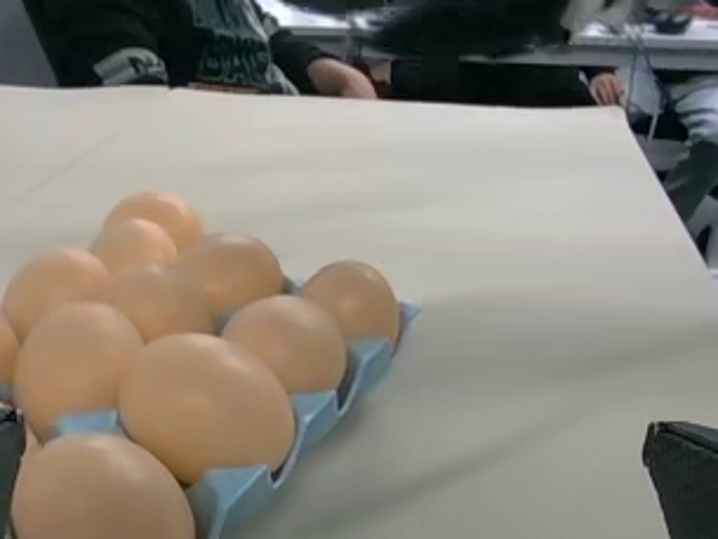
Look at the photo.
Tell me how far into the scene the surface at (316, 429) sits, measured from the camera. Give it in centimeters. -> It's roughly 24cm from the lens.
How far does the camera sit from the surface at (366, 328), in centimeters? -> That's 28cm.
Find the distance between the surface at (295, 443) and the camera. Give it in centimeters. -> Depth: 23cm.
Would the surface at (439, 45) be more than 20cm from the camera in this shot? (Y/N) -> Y
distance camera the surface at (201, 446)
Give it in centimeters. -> That's 21cm.
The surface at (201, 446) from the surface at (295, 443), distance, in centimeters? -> Approximately 3cm.
